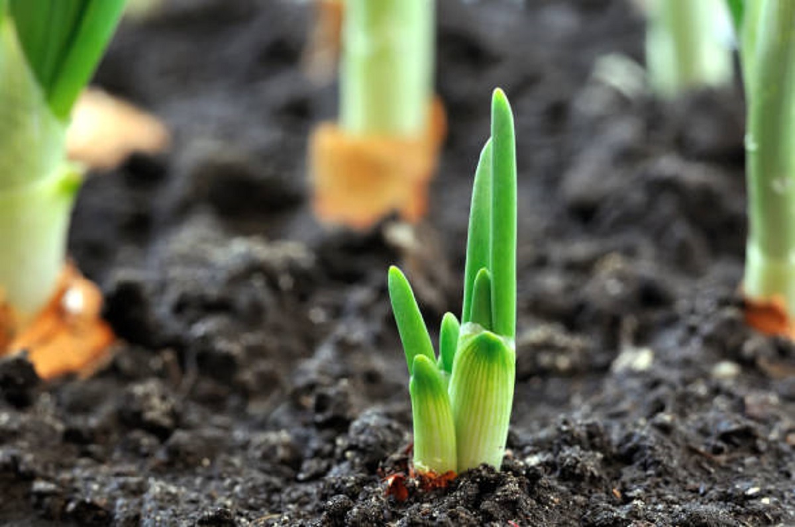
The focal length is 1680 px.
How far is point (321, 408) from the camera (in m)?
0.441
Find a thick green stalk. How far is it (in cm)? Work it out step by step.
Location: (481, 395)
Edges: (477, 465), (483, 330)
Size in the image = √((483 - 477)² + (465 - 330)²) = 135 px
Actual size ≈ 3.0 cm
Depth = focal length × actual size / size in the image = 1680 × 3.0 / 135 = 37.3 cm
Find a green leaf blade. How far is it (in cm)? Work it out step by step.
Location: (502, 217)
Edges: (497, 88), (507, 336)
Size in the image = √((507 - 497)² + (336 - 88)²) = 248 px
Actual size ≈ 5.4 cm
Depth = focal length × actual size / size in the image = 1680 × 5.4 / 248 = 36.6 cm
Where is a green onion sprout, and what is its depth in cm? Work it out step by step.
Location: (481, 334)
Edges: (446, 471), (503, 95)
Size in the image = √((503 - 446)² + (471 - 95)²) = 380 px
Actual size ≈ 8.4 cm
Depth = focal length × actual size / size in the image = 1680 × 8.4 / 380 = 37.1 cm
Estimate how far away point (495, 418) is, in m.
0.378
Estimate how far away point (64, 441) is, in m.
0.440
